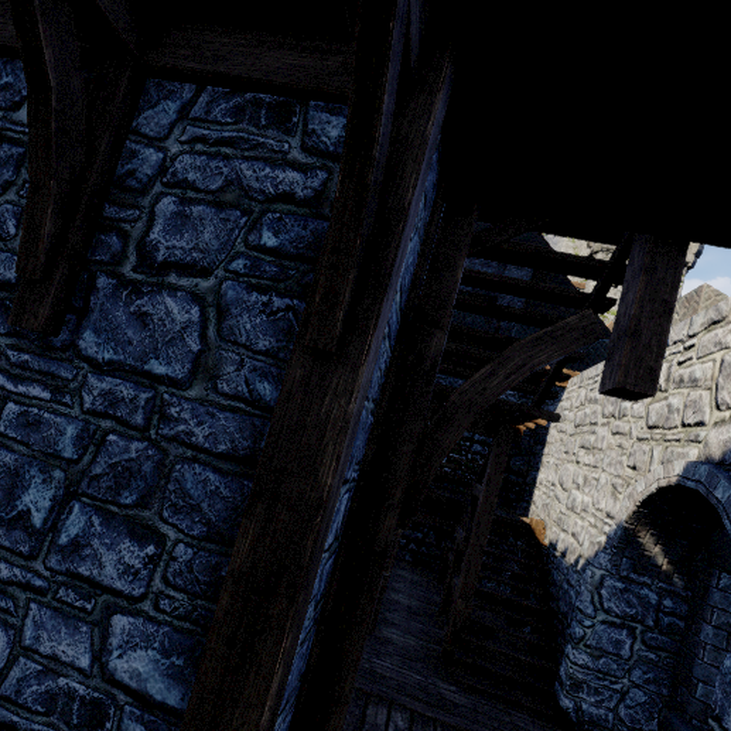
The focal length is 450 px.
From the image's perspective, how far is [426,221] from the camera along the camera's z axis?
10.2 ft

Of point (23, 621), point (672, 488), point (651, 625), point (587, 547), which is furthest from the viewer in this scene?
point (587, 547)

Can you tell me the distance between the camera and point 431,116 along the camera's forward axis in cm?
210

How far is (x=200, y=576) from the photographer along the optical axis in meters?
1.99

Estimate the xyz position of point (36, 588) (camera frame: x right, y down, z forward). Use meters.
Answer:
(-1.59, 1.08, 2.08)

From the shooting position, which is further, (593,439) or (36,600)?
(593,439)

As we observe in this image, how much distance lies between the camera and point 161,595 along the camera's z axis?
6.55 ft

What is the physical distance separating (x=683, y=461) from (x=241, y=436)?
17.9ft

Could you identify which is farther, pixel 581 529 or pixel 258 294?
pixel 581 529

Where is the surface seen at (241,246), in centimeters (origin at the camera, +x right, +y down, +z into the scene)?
(-62, -58, 227)

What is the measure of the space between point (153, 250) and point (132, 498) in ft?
4.08

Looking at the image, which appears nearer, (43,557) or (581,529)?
(43,557)

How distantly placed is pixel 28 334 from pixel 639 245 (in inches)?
155

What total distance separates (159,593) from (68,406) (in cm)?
103

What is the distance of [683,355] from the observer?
20.6ft

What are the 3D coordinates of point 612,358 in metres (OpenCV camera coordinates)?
(1.75, -0.04, 3.26)

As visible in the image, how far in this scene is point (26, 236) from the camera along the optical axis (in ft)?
7.15

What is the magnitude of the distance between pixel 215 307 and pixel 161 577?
1.30 metres

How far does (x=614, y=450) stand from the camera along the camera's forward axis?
25.1 feet

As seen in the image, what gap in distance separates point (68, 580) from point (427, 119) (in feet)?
8.91

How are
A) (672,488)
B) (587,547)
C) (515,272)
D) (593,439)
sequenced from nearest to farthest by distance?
(672,488)
(587,547)
(593,439)
(515,272)

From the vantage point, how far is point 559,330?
10.6ft

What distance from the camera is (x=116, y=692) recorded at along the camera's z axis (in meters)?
1.94
